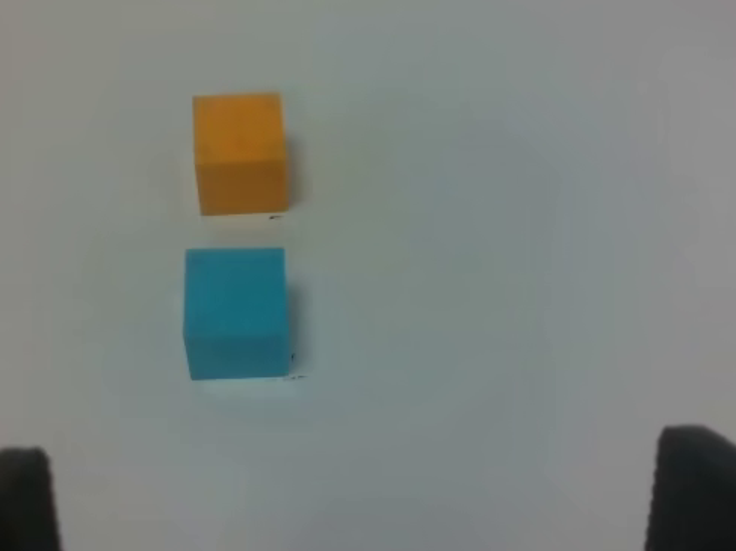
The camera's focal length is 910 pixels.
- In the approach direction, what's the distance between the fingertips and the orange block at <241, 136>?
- 30.3 centimeters
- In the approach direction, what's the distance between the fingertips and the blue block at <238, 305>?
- 22.6 centimeters
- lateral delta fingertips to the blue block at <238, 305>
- 3.2 centimeters left
